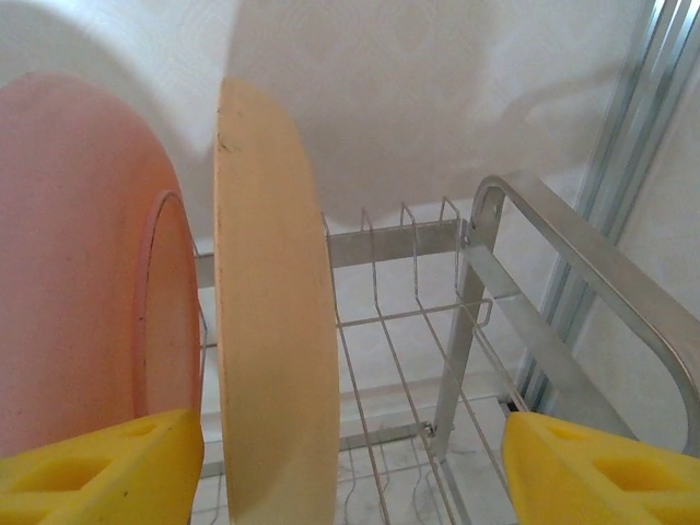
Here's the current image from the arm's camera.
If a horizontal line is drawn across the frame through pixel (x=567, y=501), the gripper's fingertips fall above it.
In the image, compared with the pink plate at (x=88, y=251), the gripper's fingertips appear lower.
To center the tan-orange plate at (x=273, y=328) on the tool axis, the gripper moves 1.7 centimetres left and 2.2 centimetres up.
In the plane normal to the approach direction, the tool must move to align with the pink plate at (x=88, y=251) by 6.3 centimetres left and 3.3 centimetres up.
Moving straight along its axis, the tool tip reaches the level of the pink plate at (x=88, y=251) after 2.3 centimetres.
